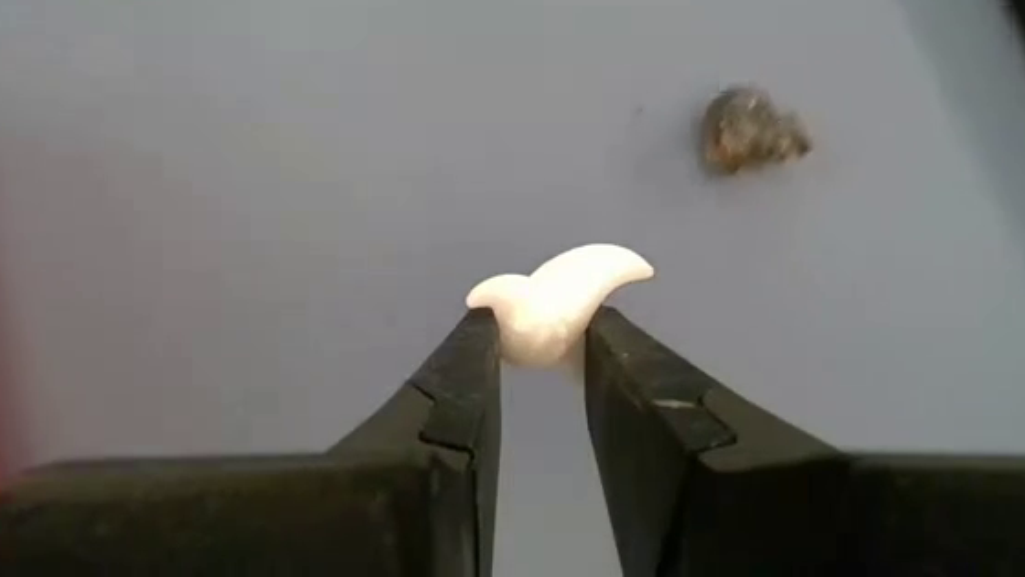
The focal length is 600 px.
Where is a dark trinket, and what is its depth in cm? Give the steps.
Location: (755, 127)
Edge pixels: (700, 139), (795, 115)
Span in pixels = sqrt((795 - 700)^2 + (139 - 115)^2) = 98 px
True span: about 2.7 cm
Distance from the camera = focal length * true span / span in pixels = 600 * 2.7 / 98 = 16.5 cm
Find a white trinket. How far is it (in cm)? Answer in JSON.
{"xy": [553, 299], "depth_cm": 9.6}
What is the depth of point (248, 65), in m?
0.156
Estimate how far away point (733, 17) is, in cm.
16.1
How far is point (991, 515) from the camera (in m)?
0.034
